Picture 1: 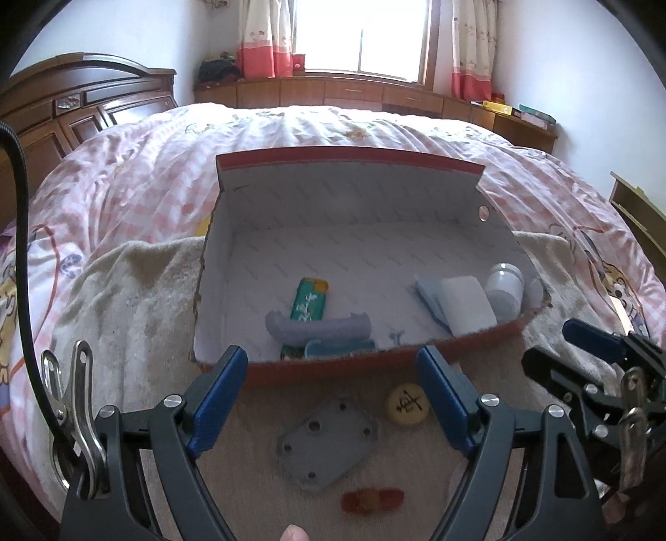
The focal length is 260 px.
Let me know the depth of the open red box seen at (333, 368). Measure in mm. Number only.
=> 144
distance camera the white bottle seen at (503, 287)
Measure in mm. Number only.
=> 183
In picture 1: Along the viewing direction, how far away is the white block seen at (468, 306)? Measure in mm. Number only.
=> 176
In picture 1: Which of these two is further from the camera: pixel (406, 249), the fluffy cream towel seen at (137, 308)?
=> pixel (406, 249)
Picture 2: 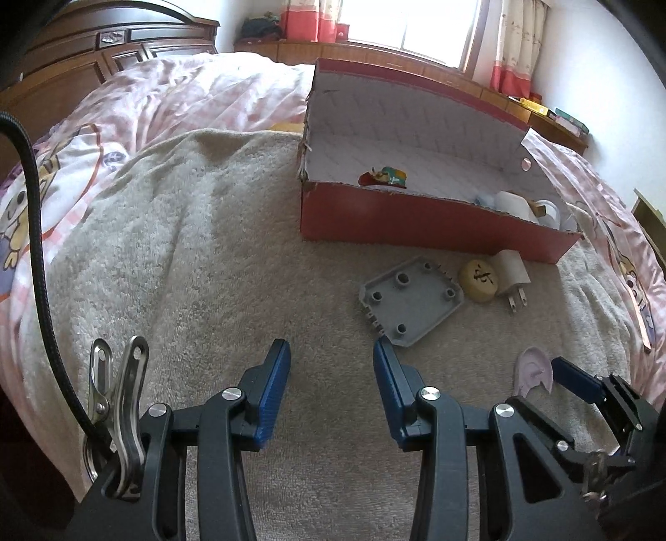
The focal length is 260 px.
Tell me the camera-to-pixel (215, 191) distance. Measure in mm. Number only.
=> 187
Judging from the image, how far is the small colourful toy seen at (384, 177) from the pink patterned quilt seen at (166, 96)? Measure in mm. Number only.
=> 526
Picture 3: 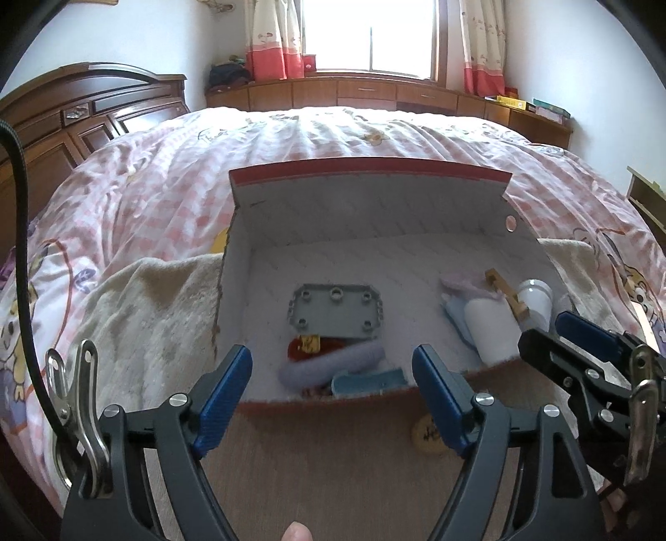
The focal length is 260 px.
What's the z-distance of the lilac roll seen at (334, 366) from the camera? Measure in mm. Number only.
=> 153
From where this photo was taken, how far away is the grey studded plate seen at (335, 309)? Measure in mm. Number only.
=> 186
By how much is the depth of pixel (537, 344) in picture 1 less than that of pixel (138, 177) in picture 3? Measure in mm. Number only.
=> 212
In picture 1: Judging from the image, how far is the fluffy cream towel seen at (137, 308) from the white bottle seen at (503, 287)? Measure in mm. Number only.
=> 331
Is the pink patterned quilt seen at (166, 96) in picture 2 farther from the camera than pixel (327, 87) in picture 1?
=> no
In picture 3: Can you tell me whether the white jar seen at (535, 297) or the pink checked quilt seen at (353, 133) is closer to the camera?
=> white jar
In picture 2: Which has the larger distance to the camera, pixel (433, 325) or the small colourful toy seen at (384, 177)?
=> small colourful toy seen at (384, 177)
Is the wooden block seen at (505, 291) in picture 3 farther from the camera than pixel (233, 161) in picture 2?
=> no
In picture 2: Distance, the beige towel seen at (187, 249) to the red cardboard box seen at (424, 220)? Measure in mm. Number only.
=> 156
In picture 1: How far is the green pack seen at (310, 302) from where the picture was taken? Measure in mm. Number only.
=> 194
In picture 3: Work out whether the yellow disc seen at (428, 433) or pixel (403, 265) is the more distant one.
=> pixel (403, 265)
